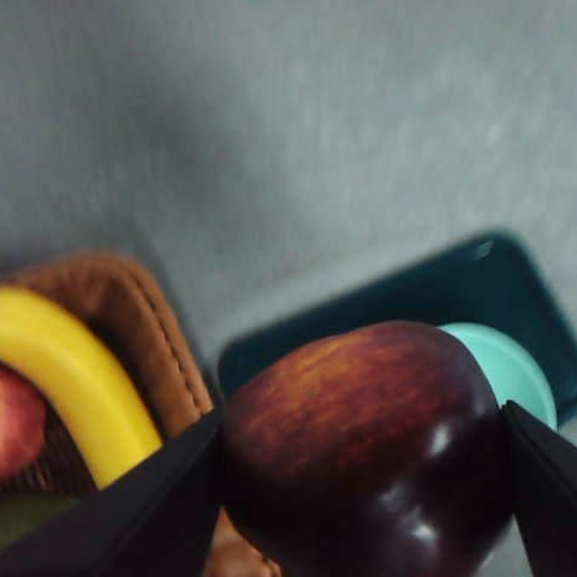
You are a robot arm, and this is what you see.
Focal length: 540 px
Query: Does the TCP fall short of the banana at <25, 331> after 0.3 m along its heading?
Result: No.
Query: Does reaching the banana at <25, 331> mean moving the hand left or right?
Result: Left, judging by the image.
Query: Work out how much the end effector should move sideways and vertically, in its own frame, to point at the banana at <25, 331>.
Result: It's 0.180 m left and 0.051 m down in the gripper's frame.
